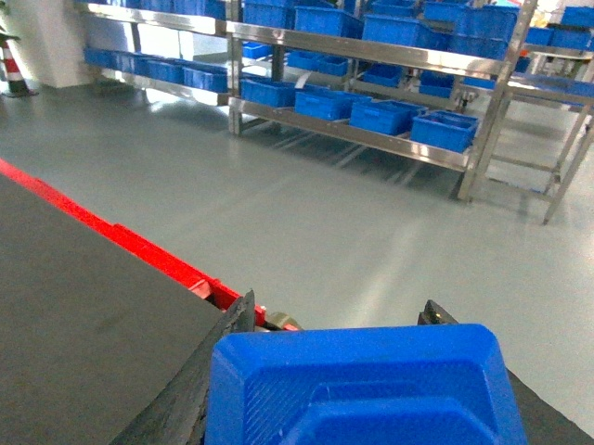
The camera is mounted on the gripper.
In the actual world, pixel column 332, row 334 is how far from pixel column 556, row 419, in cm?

4.2

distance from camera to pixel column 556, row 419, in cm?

6.5

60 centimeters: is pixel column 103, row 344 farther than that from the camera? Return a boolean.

false

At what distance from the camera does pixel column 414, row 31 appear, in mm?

2220

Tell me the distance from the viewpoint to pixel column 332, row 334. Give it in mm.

67

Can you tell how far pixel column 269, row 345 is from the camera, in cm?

6.3

